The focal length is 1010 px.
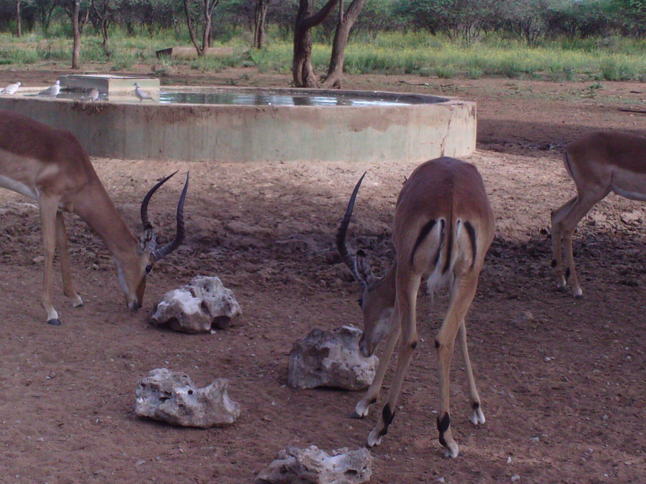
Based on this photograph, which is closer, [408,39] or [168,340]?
[168,340]

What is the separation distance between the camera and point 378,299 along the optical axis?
193 inches

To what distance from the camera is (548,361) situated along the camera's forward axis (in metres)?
5.68

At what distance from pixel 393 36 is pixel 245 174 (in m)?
32.2

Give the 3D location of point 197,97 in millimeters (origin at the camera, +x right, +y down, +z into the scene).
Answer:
(-1634, -1878, 13087)

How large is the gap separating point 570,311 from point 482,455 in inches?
98.8

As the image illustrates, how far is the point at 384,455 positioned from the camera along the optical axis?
4.35 metres

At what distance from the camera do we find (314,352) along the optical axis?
5.11 metres

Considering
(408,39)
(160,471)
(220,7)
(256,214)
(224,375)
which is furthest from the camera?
(220,7)

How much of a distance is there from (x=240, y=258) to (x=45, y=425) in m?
3.18

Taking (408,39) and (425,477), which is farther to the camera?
(408,39)

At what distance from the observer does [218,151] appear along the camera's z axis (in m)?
9.32

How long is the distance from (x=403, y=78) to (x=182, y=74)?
6.03 m

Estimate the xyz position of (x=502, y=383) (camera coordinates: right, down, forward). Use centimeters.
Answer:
(94, 74, 531)

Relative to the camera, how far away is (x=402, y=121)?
9.74m

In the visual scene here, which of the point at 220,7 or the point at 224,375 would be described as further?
the point at 220,7

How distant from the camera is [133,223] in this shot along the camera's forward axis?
25.5ft

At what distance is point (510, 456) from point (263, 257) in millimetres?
3477

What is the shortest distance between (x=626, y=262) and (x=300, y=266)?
100 inches

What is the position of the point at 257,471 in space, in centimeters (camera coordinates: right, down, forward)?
(-27, 94, 414)

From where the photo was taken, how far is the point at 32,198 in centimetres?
627

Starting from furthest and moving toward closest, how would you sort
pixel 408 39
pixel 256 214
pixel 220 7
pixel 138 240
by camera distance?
pixel 220 7 > pixel 408 39 > pixel 256 214 > pixel 138 240

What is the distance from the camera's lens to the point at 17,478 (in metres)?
3.91
